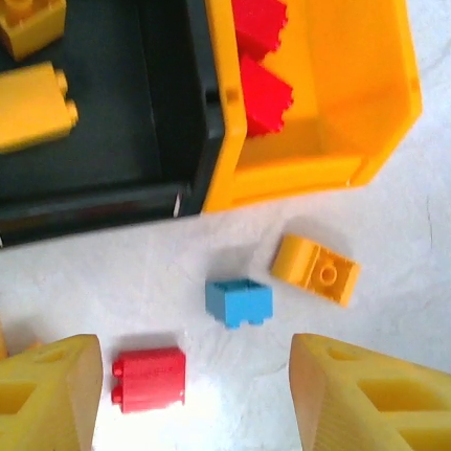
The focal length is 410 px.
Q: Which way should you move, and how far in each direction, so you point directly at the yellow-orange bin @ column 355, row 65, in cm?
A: Right: 10.4 cm / up: 3.6 cm.
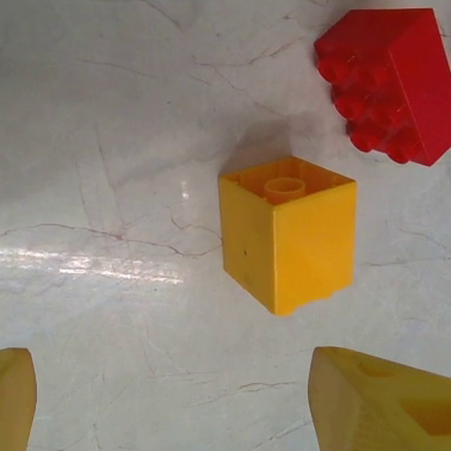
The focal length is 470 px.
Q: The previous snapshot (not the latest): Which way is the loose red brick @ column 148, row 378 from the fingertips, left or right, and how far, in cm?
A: Left: 2.6 cm.
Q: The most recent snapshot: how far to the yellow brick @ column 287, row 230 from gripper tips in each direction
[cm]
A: Right: 3.5 cm / up: 0.3 cm / forward: 5.1 cm.
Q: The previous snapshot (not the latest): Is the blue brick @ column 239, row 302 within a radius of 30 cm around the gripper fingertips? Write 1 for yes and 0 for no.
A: 1
